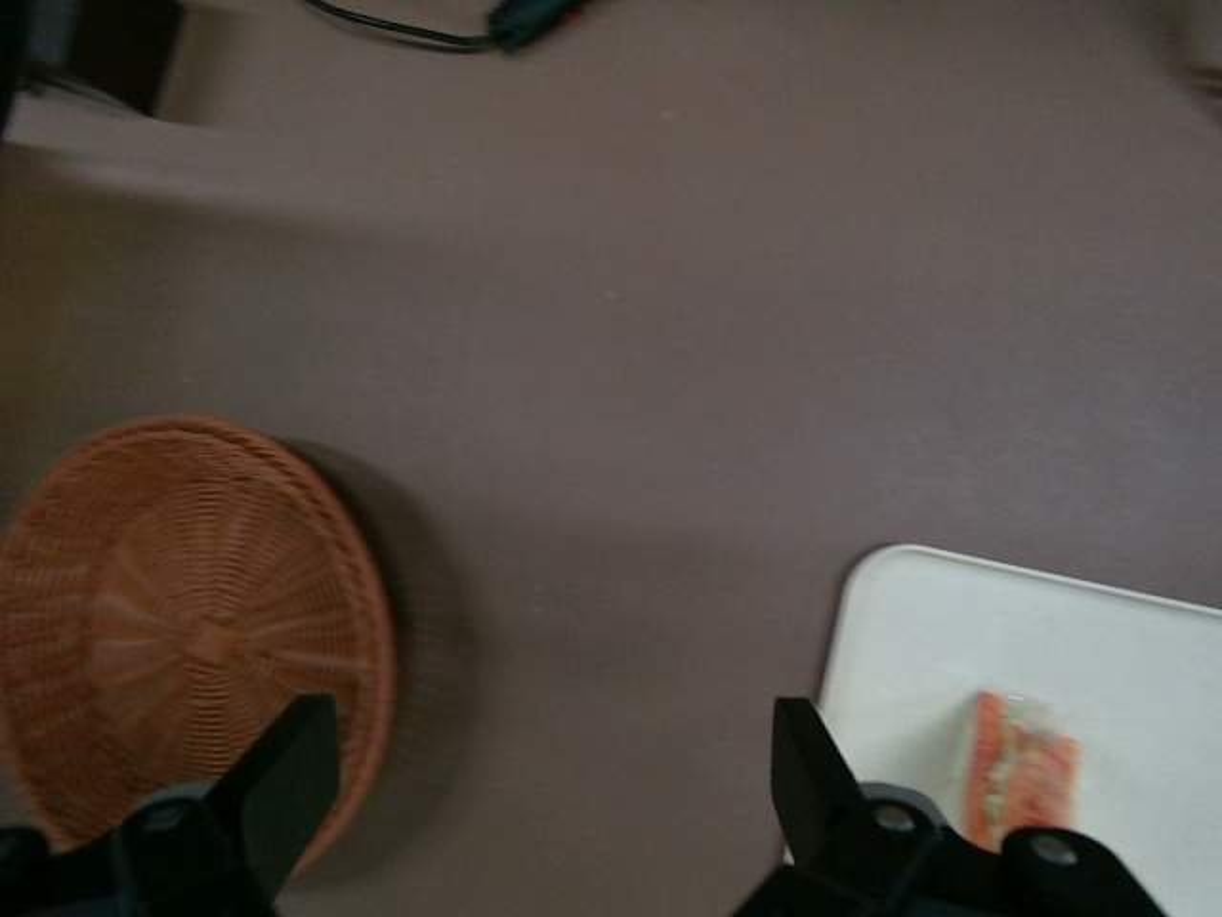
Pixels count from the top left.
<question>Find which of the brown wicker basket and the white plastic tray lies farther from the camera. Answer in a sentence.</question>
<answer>It would be the brown wicker basket.</answer>
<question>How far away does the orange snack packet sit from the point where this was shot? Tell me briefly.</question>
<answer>Depth: 38.0 cm.</answer>
